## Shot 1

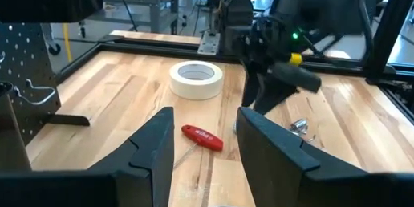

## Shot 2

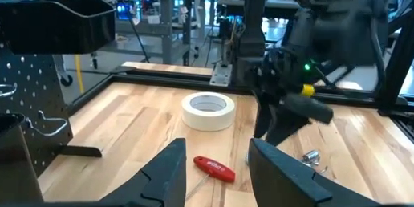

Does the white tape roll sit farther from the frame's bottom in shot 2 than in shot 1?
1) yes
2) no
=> 2
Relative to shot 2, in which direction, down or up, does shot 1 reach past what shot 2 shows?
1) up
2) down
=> 2
